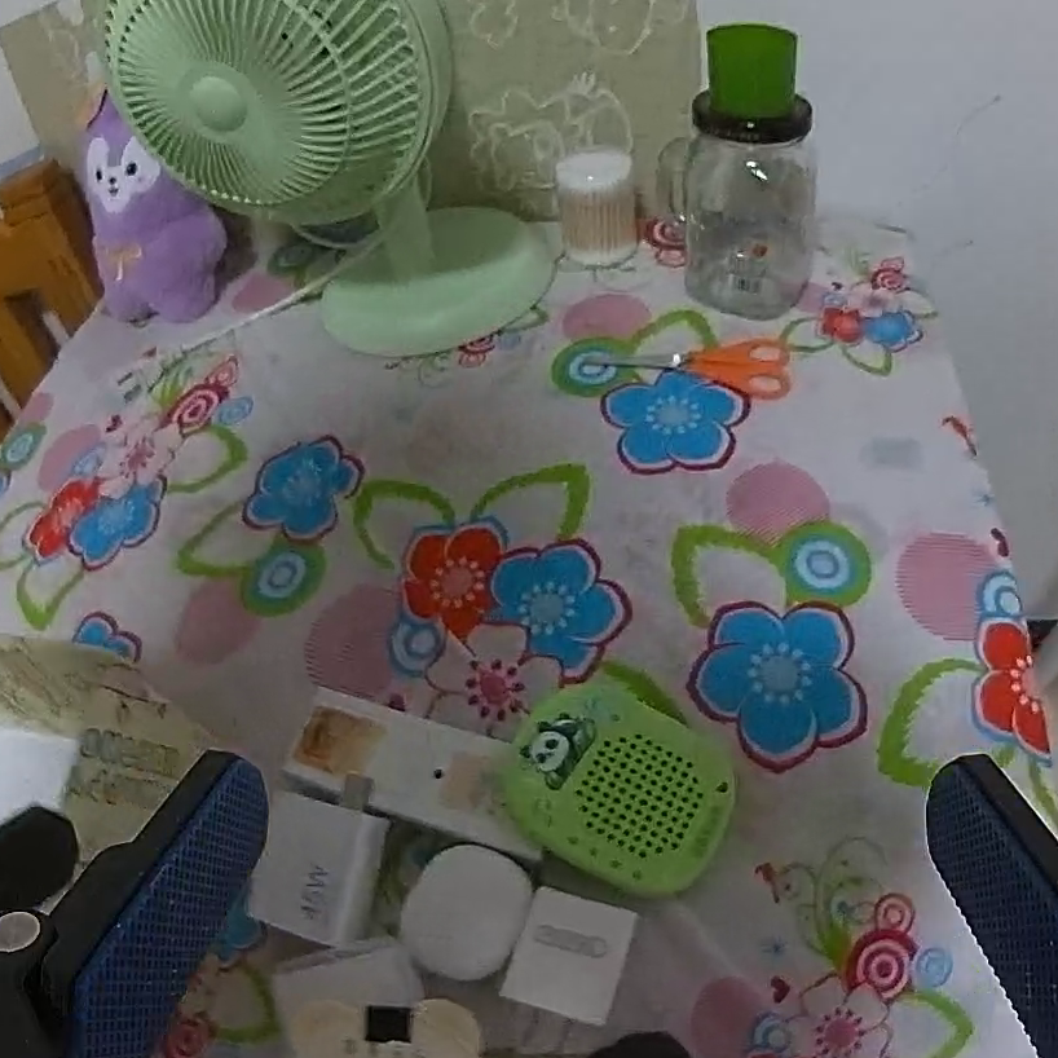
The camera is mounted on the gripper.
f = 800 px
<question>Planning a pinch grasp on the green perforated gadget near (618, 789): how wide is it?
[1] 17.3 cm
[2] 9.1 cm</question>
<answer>[2]</answer>
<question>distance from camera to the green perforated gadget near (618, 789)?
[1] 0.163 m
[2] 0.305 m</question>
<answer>[2]</answer>
